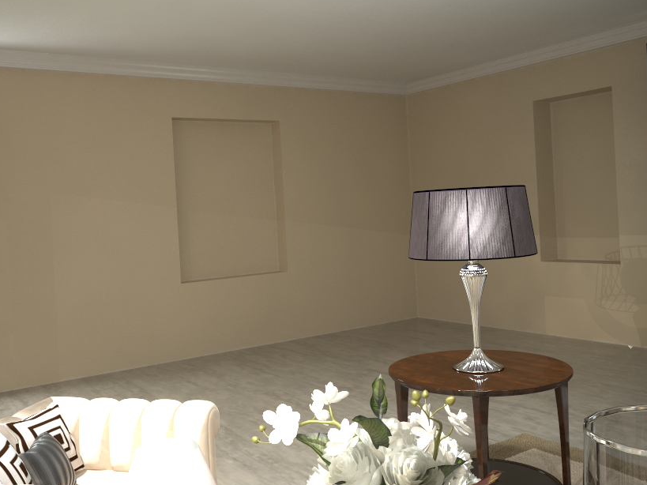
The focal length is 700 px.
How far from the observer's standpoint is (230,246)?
237 inches

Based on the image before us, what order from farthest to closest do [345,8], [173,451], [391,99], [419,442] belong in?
1. [391,99]
2. [345,8]
3. [173,451]
4. [419,442]

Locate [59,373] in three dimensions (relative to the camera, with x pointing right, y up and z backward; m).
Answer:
(-1.91, -0.95, -5.02)

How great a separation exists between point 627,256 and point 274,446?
3239 mm

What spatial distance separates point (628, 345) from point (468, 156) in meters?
2.13

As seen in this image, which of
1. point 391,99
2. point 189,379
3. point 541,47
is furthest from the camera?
point 391,99

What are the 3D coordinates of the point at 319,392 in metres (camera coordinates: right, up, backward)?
(-0.01, -0.29, -1.38)

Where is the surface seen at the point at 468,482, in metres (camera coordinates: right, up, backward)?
(0.26, -0.43, -1.29)

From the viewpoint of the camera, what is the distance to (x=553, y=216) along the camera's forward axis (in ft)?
19.7

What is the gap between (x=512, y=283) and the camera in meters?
6.17

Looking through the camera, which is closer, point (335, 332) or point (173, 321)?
point (173, 321)

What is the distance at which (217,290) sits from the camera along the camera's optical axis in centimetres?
578

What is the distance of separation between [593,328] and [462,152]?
1.94 metres

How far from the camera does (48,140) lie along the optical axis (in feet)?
16.2

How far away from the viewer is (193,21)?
434 cm

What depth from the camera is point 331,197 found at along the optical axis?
6.48 meters

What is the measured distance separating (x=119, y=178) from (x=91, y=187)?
234 mm

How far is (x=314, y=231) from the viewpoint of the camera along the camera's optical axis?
6.36 meters

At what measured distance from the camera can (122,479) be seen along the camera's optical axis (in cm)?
214

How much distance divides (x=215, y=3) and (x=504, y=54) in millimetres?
2884

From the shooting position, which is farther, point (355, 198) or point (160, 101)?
point (355, 198)

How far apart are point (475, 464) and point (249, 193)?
367cm

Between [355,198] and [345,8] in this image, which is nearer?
[345,8]
